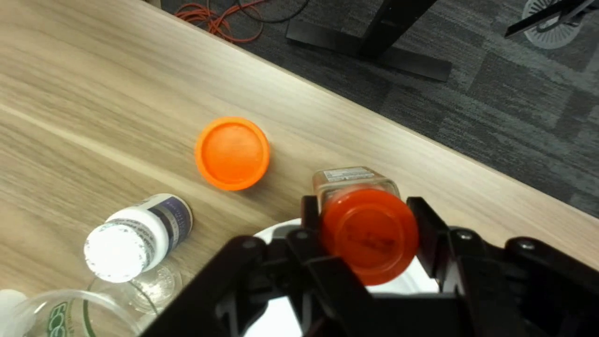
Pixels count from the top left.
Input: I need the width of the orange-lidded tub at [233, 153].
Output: Something like 5.2 cm.
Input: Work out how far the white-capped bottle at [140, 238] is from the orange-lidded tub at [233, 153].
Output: Best guess: 8.1 cm.
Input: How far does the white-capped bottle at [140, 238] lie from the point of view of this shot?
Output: It's roughly 21.8 cm from the lens.
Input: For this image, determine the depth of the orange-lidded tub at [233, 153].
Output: Approximately 24.0 cm.
